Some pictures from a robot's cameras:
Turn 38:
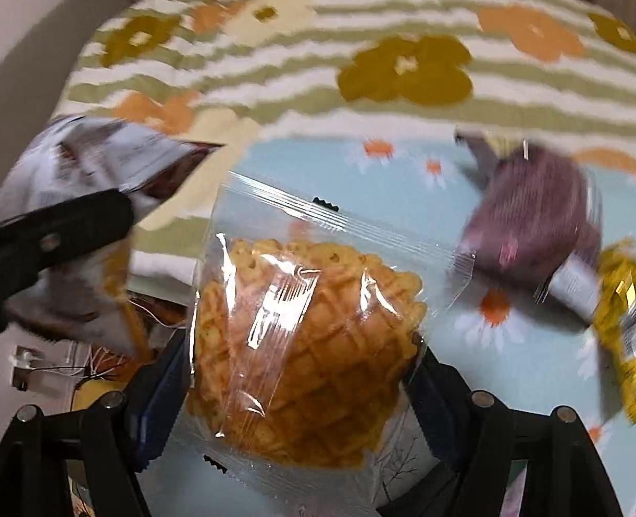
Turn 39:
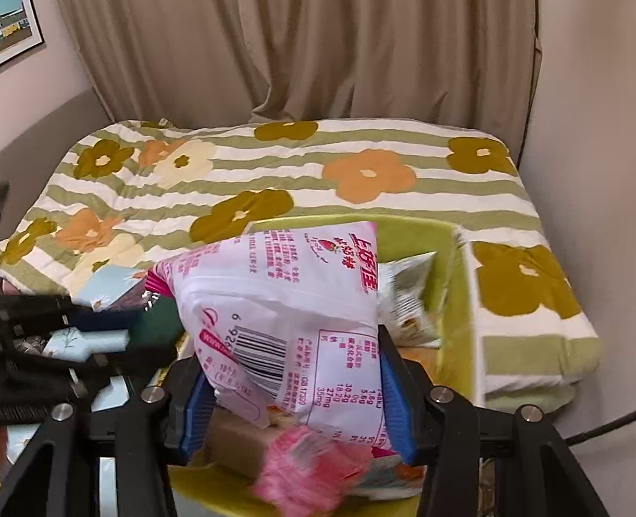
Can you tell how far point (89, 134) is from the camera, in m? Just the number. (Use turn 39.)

1.295

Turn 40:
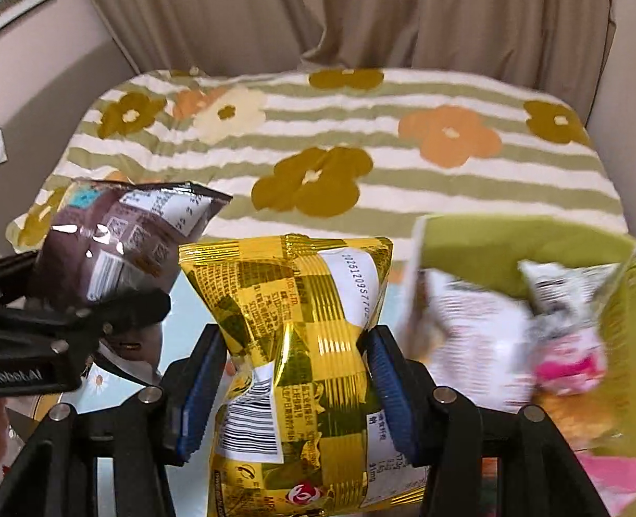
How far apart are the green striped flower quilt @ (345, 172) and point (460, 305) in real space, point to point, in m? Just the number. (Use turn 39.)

0.748

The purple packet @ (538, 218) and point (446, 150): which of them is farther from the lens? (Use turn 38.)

point (446, 150)

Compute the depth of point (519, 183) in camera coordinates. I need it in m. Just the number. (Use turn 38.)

0.140

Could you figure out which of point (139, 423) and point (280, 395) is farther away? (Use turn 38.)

point (280, 395)

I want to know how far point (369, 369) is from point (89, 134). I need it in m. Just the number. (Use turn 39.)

1.855

